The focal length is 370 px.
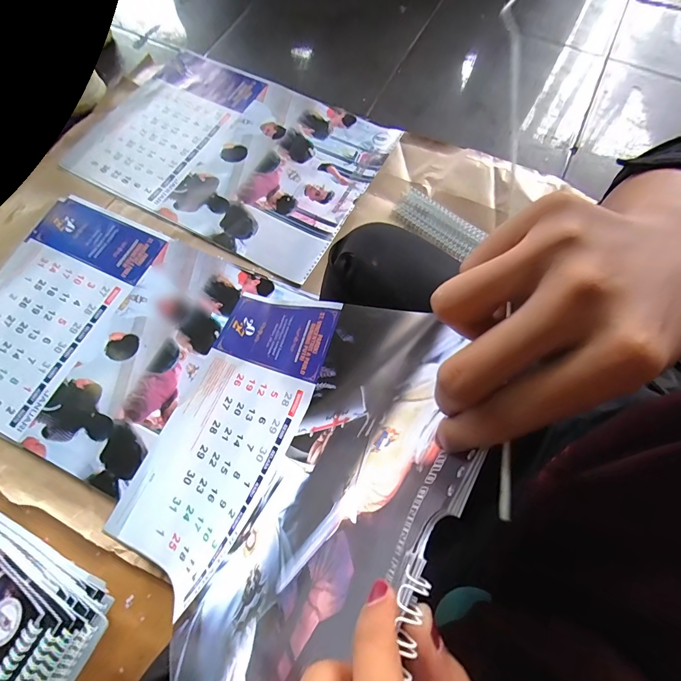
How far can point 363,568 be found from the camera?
0.611 feet

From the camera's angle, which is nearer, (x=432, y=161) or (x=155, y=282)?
(x=155, y=282)

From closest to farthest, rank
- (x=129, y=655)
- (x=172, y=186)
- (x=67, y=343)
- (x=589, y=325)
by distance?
1. (x=589, y=325)
2. (x=129, y=655)
3. (x=67, y=343)
4. (x=172, y=186)

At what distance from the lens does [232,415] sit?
50.6 cm

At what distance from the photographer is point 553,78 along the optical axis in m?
0.784

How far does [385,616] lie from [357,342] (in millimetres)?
318

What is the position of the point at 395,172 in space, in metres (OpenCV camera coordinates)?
(0.103, -0.315, 0.687)

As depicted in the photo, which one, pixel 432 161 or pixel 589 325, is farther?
pixel 432 161

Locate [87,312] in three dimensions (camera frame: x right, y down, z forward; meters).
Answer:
(-0.405, -0.044, 0.588)

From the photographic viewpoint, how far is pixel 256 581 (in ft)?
0.991

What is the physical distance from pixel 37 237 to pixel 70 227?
5.6 cm

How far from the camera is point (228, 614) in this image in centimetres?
29.7

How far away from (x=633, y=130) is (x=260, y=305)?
81.4cm

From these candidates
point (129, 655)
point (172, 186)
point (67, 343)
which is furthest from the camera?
point (172, 186)

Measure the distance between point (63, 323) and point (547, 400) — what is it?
2.255 ft

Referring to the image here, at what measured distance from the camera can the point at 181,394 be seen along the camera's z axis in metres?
0.540

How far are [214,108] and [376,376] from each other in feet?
2.273

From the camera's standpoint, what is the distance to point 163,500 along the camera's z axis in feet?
1.607

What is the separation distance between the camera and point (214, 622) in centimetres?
30.2

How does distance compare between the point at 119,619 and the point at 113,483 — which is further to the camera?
the point at 113,483

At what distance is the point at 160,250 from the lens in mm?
626

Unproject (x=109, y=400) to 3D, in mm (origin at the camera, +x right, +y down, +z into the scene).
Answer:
(-338, 88, 536)

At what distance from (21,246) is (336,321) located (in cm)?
59.2
